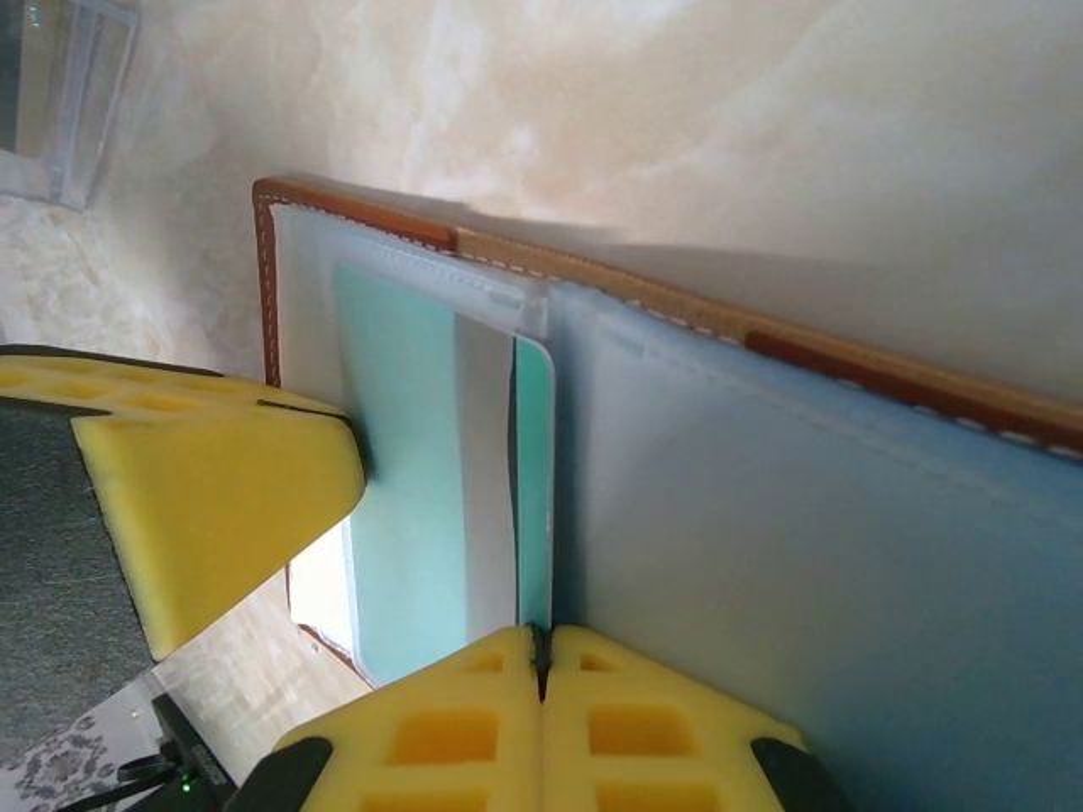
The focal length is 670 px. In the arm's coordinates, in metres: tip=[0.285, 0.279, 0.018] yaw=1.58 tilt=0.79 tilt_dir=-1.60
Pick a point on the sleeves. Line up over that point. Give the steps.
Sleeves: pixel (762, 559)
Spot straight below the gripper: (572, 645)
Error right in the image ≈ 0.025 m
Error up in the image ≈ 0.029 m
Image right, in the arm's axes = (cos(yaw), sin(yaw)) = (cos(1.58), sin(1.58)) = (-0.009, 1.000)
Image up, in the arm's axes = (-sin(yaw), cos(yaw)) = (-1.000, -0.009)
Move = error right × image right + error up × image up = 0.025 × (-0.009, 1.000) + 0.029 × (-1.000, -0.009) = (-0.029, 0.025) m
Goal = tip + move = (0.285, 0.279) + (-0.029, 0.025) = (0.256, 0.304) m
Length of the move = √((-0.029)² + 0.025²) = 0.038 m
Lined up before the move (within 0.02 m)? 0.038 ≥ 0.02, so no
